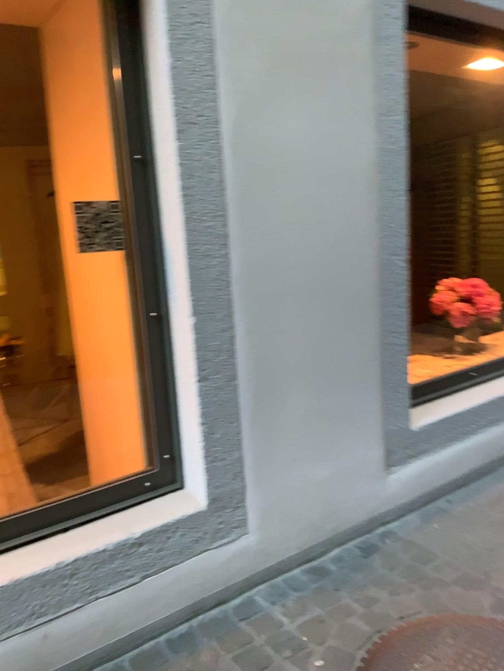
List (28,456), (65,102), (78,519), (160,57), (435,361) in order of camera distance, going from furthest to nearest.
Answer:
1. (65,102)
2. (28,456)
3. (435,361)
4. (78,519)
5. (160,57)

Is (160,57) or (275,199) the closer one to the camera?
(160,57)

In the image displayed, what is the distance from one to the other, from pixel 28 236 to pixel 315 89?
10.9ft

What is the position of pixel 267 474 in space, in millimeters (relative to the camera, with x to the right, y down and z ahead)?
(57, 499, 1908)

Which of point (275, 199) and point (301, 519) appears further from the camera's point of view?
point (301, 519)

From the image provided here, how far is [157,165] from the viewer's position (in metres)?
1.64

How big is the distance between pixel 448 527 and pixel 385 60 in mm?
1800

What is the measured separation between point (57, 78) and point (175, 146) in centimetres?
334

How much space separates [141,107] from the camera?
1664 mm

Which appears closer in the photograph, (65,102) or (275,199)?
(275,199)

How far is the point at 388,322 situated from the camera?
7.05 ft

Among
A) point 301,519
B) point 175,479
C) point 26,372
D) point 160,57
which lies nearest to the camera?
point 160,57

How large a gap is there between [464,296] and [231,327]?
6.95 ft

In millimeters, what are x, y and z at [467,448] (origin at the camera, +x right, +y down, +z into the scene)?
(983, 546, 2547)

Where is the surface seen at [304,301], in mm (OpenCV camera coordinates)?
(183, -91, 1914)

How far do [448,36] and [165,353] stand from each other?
1881 mm

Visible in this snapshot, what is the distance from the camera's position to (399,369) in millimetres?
2227

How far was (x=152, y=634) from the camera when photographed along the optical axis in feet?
5.55

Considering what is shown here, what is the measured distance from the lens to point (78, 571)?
156 centimetres

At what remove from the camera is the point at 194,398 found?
1746 mm

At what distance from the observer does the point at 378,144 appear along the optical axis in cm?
203

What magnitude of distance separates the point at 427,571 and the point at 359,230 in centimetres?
123

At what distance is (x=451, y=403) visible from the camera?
259cm
